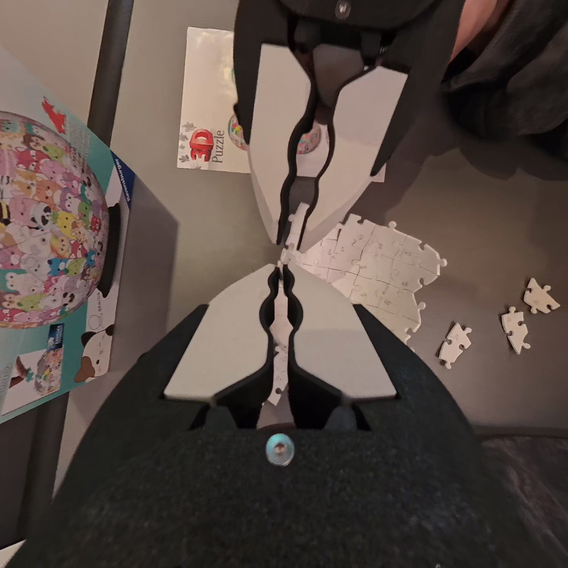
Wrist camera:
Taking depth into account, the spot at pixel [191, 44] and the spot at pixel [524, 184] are 37.9 cm apart.
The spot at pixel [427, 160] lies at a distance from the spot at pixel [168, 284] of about 29.5 cm.
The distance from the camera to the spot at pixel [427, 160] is 25.2 cm.
